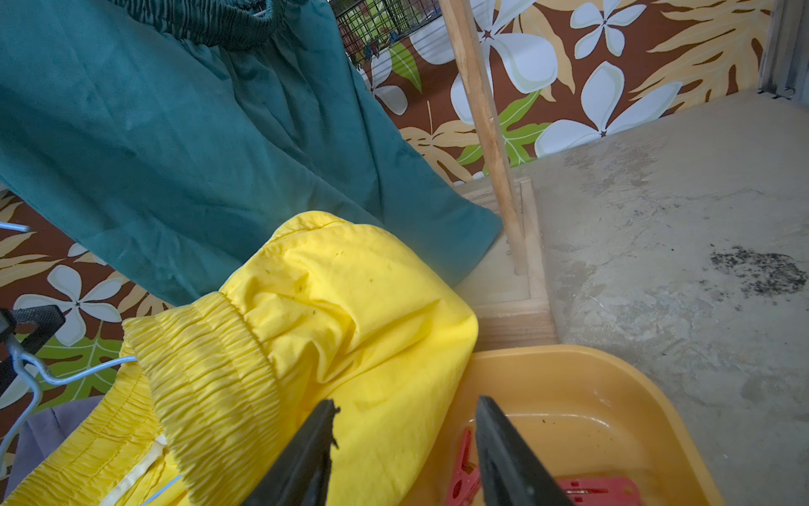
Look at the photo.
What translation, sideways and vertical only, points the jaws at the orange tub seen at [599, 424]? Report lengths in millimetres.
143 to the right; 110 down
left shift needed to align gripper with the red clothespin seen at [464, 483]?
nope
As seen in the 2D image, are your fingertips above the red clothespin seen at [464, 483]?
yep
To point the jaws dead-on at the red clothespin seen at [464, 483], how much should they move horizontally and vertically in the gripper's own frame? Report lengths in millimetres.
45 to the right; 150 down
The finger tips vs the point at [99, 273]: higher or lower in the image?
lower
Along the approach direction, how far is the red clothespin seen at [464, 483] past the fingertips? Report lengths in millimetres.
55
